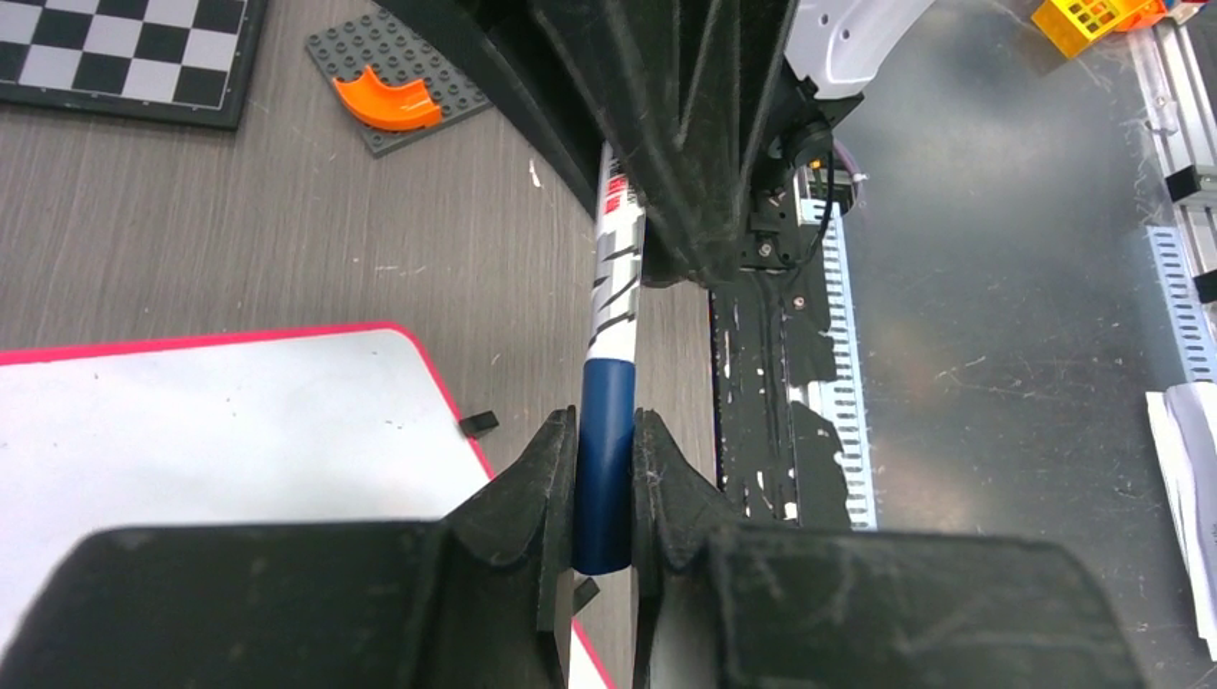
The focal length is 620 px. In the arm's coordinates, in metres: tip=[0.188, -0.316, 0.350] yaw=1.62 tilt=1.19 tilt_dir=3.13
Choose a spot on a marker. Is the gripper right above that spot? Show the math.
Marker: at (606, 415)
Spot straight below the gripper: (597, 422)
Error right in the picture ~ -0.001 m
Error up in the picture ~ -0.004 m
Picture right, in the arm's axes = (cos(yaw), sin(yaw)) = (cos(1.62), sin(1.62)) = (-0.049, 0.999)
Picture up, in the arm's axes = (-sin(yaw), cos(yaw)) = (-0.999, -0.049)
Move = error right * picture right + error up * picture up = -0.001 * (-0.049, 0.999) + (-0.004) * (-0.999, -0.049) = (0.004, -0.001) m
Goal = tip + move = (0.188, -0.316) + (0.004, -0.001) = (0.192, -0.317) m
Length of the move = sqrt(0.004**2 + (-0.001)**2) = 0.004 m
Lined up (within 0.02 m)? 0.004 < 0.02, so yes
